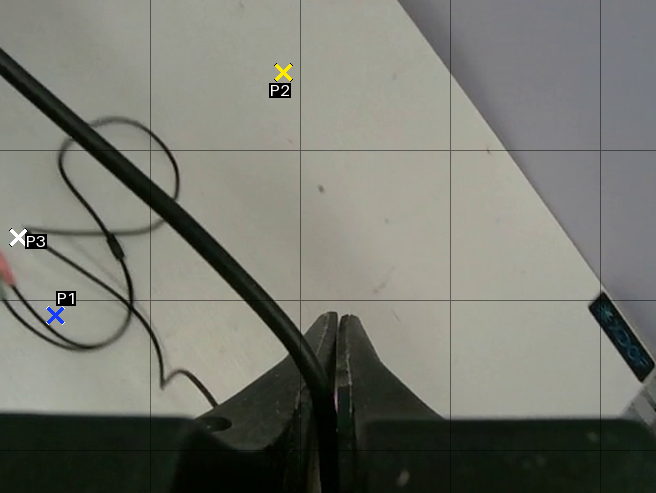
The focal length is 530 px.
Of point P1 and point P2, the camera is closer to point P1.
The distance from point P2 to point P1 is 31.9 centimetres.
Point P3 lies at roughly 45.3 centimetres from the camera.
